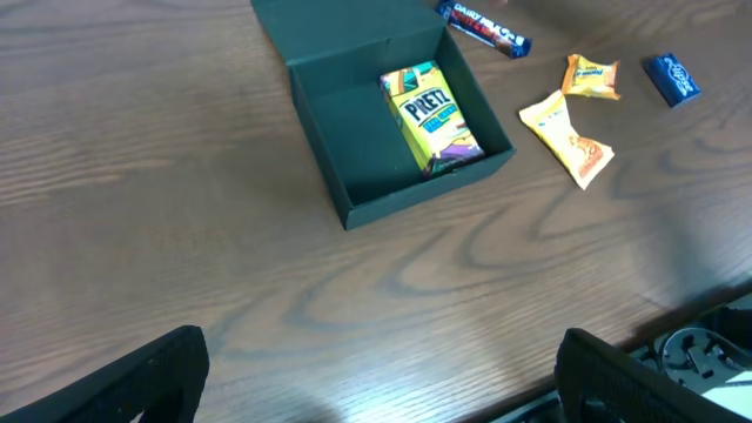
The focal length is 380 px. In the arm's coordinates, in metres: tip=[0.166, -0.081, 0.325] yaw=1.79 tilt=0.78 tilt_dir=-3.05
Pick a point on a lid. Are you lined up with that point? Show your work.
Lid: pixel (314, 27)
Going straight down, the gripper lands at: (337, 338)
Offset right in the image ≈ -0.046 m
Offset up in the image ≈ 0.351 m
Image right, in the arm's axes = (cos(yaw), sin(yaw)) = (cos(1.79), sin(1.79)) = (-0.217, 0.976)
Image up, in the arm's axes = (-sin(yaw), cos(yaw)) = (-0.976, -0.217)
Move = offset right · image right + offset up · image up = -0.046 · (-0.217, 0.976) + 0.351 · (-0.976, -0.217) = (-0.333, -0.121) m
New position = tip + move = (0.166, -0.081) + (-0.333, -0.121) = (-0.167, -0.202) m
Length of the move = √((-0.333)² + (-0.121)²) = 0.354 m
Lined up (within 0.02 m)? 0.354 ≥ 0.02, so no
